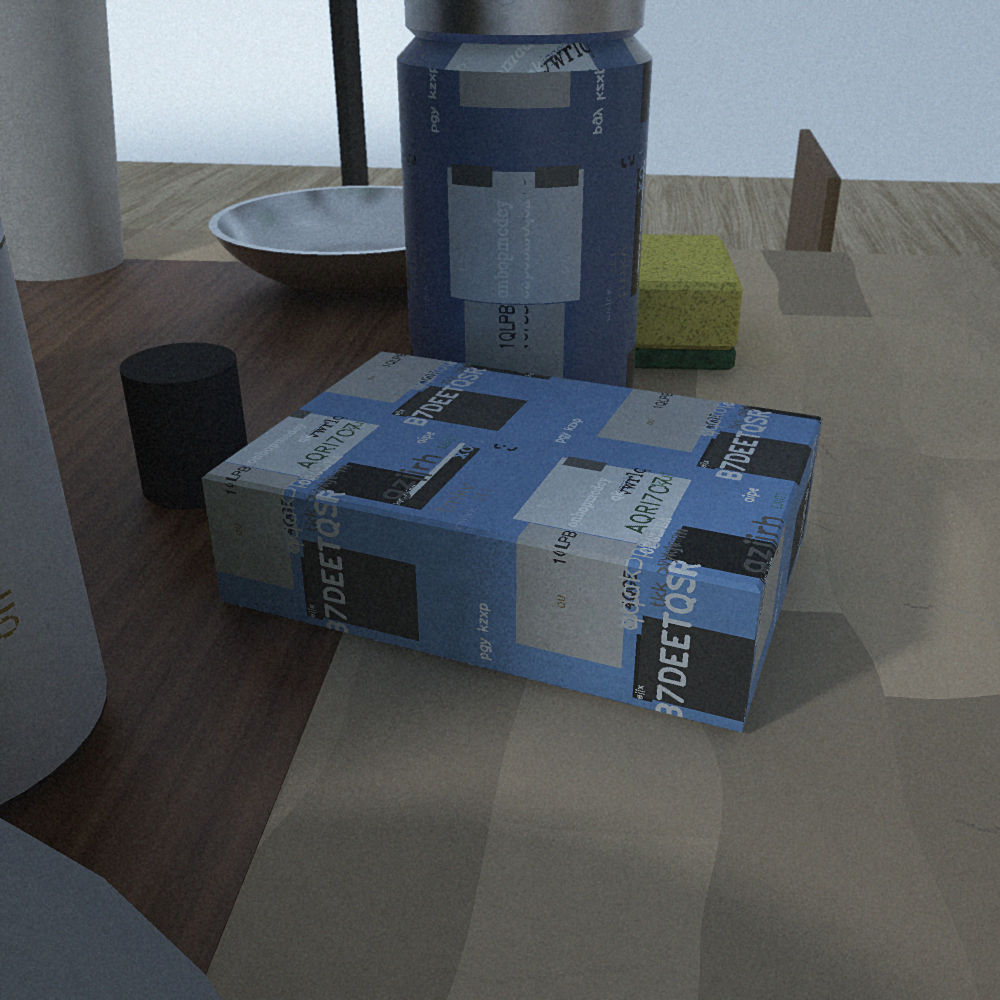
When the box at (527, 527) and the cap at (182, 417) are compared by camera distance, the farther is the cap.
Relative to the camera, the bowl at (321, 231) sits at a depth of 43.2 centimetres.
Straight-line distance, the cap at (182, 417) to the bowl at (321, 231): 21.9 centimetres.
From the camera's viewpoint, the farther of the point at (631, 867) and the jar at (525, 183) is the jar at (525, 183).
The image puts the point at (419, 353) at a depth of 26.9 centimetres.
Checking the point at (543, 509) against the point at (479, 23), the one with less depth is the point at (543, 509).
